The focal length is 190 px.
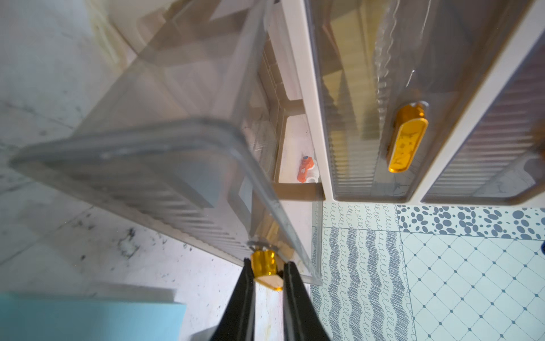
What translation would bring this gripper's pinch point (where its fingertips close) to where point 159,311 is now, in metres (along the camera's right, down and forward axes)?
(-0.061, 0.026, 0.012)

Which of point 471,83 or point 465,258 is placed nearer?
point 471,83

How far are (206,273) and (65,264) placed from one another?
3.51 inches

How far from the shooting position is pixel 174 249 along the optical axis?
0.119 m

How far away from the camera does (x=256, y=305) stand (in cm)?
22.3

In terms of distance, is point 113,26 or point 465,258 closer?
point 113,26

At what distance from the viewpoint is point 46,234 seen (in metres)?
0.069

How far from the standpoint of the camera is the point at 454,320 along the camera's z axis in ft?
1.558

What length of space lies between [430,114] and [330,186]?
0.303 feet

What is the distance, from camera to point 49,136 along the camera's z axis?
0.070m

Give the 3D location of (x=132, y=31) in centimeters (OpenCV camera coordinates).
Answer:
(-7.1, -6.5, 9.9)

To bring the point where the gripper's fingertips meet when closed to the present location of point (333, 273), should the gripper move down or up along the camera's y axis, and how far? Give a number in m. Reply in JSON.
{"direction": "down", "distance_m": 0.268}

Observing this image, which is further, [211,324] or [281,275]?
[211,324]

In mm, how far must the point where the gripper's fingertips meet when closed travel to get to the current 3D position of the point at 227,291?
100

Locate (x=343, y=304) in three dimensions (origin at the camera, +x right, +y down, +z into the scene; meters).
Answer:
(0.223, 0.384, 0.567)

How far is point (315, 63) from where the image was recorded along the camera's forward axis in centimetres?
8.5

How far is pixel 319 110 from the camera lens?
0.340ft

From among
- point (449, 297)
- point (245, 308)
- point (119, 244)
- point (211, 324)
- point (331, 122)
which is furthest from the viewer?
point (449, 297)

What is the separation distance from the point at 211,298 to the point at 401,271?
615 millimetres

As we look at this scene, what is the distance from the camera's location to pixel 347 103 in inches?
4.02

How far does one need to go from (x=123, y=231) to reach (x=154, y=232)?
0.017 metres

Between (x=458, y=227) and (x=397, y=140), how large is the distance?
26.29 inches

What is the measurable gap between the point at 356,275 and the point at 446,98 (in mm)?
629

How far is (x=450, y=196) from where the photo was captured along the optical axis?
159mm

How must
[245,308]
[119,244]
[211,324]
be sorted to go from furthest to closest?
[211,324]
[119,244]
[245,308]

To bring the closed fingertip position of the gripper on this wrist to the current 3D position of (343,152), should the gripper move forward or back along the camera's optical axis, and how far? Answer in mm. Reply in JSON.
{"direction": "forward", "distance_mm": 42}

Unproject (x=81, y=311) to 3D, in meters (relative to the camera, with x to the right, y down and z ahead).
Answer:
(-0.072, 0.053, 0.074)
